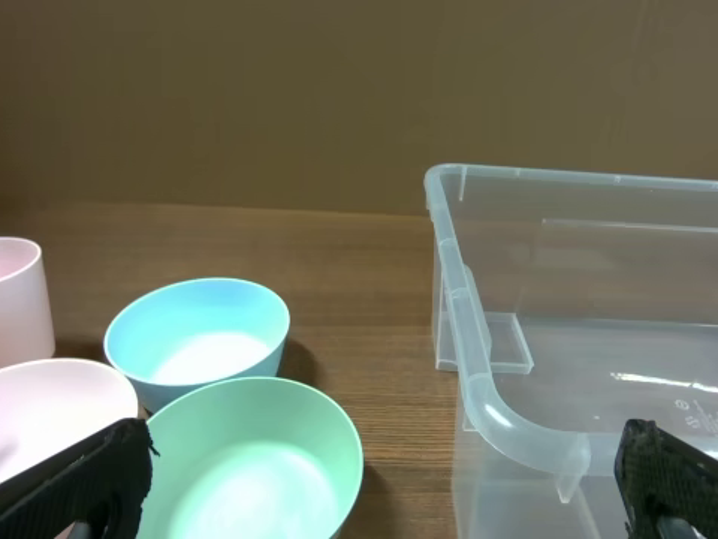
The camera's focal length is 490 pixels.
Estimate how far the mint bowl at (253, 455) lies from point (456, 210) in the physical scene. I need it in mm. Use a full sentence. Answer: The segment joining point (456, 210) and the mint bowl at (253, 455) has a length of 226mm.
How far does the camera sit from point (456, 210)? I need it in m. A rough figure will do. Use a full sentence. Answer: From where the picture was taken, point (456, 210) is about 0.38m away.
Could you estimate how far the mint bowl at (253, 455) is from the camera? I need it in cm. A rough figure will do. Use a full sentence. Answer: From the lens, the mint bowl at (253, 455) is about 29cm away.
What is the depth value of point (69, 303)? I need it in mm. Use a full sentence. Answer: The camera is separated from point (69, 303) by 436mm.
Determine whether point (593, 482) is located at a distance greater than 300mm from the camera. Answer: No
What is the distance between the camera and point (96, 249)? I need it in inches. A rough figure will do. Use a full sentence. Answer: From the viewpoint of this photo, point (96, 249) is 21in away.
